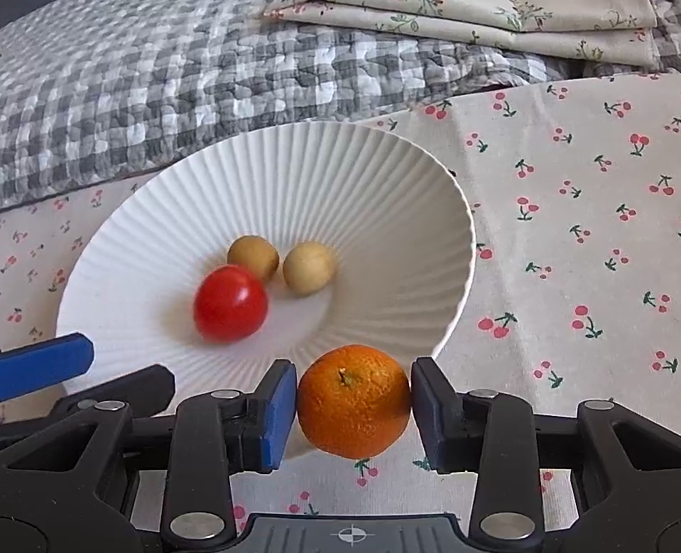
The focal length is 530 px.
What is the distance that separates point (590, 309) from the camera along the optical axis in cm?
23.4

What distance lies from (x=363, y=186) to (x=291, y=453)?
0.16 m

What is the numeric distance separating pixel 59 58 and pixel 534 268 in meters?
0.50

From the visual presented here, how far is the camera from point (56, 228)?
0.38 metres

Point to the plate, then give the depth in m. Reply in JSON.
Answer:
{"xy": [389, 194], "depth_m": 0.275}

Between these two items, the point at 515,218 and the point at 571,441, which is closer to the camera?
the point at 571,441

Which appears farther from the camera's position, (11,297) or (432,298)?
(11,297)

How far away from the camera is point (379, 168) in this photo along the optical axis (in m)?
0.28

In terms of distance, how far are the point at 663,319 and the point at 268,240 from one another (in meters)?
0.21

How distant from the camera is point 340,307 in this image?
0.861 feet

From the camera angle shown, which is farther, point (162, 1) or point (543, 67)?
point (162, 1)

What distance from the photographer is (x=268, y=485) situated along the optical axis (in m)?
0.22

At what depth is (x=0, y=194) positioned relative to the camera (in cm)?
40.7

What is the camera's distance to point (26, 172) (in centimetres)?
40.2

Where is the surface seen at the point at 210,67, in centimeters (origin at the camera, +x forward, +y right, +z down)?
(38.8, -10.4, -16.4)

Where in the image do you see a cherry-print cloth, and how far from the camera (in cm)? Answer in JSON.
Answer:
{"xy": [673, 250], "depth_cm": 23.4}

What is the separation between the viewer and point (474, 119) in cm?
31.8

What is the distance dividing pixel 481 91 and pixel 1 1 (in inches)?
36.68

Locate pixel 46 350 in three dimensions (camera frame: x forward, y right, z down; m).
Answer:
(0.188, -0.118, 0.031)
